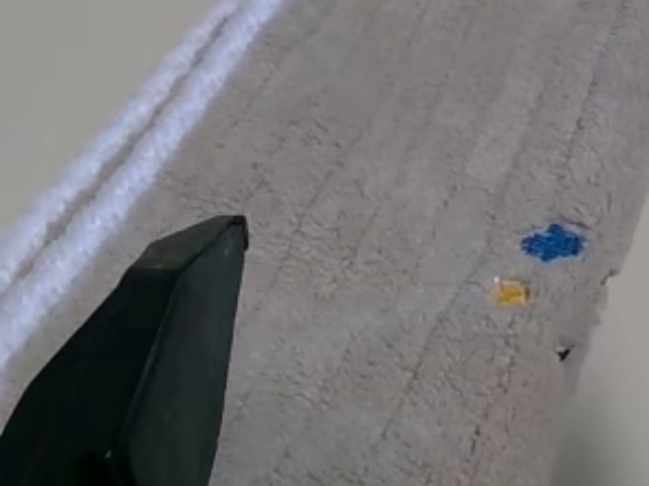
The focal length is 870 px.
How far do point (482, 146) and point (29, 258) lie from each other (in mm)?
108

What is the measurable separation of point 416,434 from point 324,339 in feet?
0.09

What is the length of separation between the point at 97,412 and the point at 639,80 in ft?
0.60

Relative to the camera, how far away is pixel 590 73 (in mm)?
218

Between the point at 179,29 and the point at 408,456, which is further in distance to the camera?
the point at 179,29

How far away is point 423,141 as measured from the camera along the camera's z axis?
20.9 centimetres

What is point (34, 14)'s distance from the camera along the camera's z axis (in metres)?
0.26

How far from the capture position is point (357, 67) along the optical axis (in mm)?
227

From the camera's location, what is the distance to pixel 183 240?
0.11m

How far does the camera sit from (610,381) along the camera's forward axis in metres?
0.18

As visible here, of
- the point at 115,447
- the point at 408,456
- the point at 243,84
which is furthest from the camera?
the point at 243,84

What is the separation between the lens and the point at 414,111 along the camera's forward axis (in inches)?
8.47

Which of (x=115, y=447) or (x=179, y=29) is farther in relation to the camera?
(x=179, y=29)

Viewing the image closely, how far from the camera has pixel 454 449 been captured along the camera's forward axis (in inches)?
6.57

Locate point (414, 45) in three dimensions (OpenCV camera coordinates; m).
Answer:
(0.024, -0.053, 0.230)

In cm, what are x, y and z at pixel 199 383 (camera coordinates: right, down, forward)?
(-1.4, 1.6, 10.2)

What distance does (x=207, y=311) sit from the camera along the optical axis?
107mm

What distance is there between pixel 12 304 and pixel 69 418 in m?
0.12

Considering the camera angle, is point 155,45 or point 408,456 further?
point 155,45

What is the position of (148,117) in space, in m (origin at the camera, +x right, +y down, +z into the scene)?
(-0.045, -0.033, 0.228)

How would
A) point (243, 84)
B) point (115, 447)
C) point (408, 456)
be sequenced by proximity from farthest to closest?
point (243, 84) > point (408, 456) > point (115, 447)

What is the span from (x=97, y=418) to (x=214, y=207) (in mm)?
125
